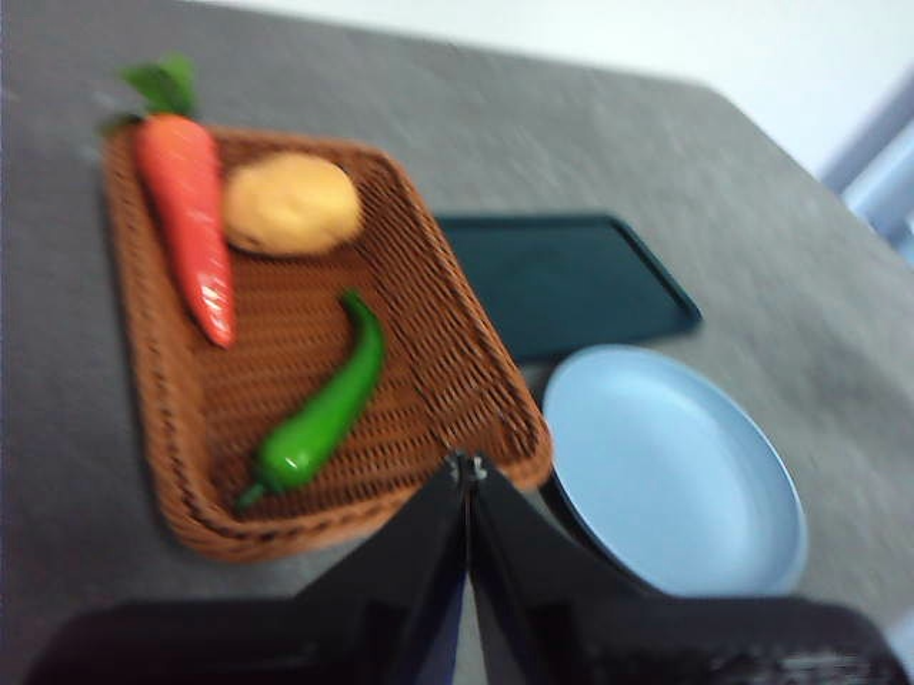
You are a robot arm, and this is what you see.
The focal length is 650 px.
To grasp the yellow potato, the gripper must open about 83 mm.
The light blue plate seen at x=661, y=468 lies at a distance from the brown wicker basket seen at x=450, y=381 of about 172 mm.
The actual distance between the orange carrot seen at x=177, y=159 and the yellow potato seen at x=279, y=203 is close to 59 mm.
